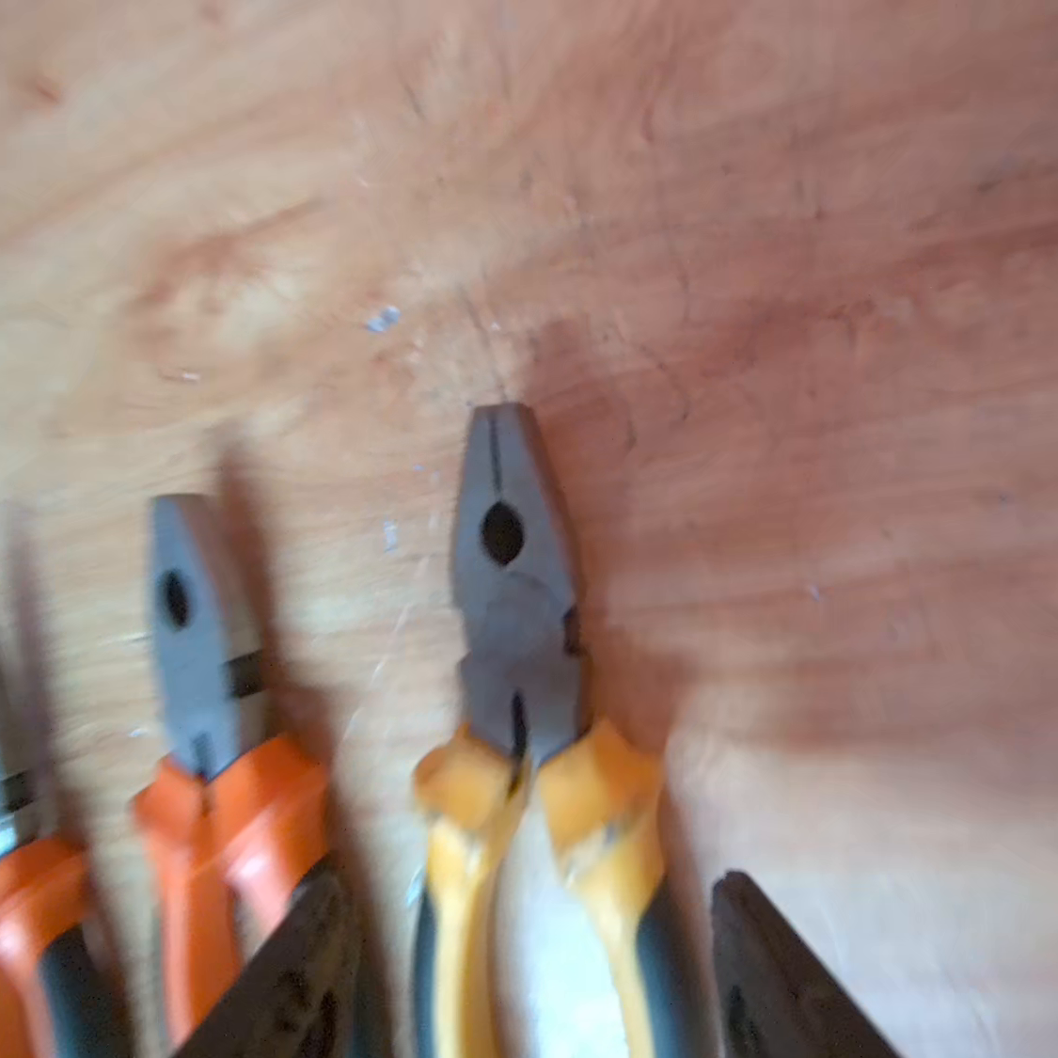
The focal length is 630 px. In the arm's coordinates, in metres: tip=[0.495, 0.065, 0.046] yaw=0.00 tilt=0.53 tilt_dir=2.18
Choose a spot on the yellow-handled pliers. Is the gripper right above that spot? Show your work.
Yellow-handled pliers: pixel (526, 734)
Where the gripper would land: (562, 864)
Error right in the picture ≈ -0.008 m
Error up in the picture ≈ 0.019 m
Picture right, in the arm's axes = (cos(yaw), sin(yaw)) = (cos(0.00), sin(0.00)) = (1.000, 0.000)
Picture up, in the arm's axes = (-sin(yaw), cos(yaw)) = (0.000, 1.000)
Move = error right × picture right + error up × picture up = -0.008 × (1.000, 0.000) + 0.019 × (0.000, 1.000) = (-0.008, 0.019) m
Goal = tip + move = (0.495, 0.065) + (-0.008, 0.019) = (0.487, 0.084) m
Distance to move = √((-0.008)² + 0.019²) = 0.021 m
Lined up (within 0.02 m)? 0.021 ≥ 0.02, so no
